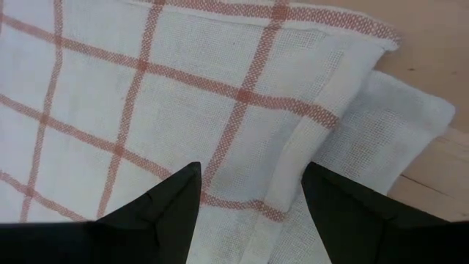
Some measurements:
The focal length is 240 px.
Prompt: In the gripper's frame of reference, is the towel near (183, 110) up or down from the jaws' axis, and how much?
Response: It's 0.020 metres up in the gripper's frame.

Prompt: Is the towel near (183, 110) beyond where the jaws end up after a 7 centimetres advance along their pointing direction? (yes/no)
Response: no

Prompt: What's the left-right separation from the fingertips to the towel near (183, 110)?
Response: Approximately 0.039 metres to the left.

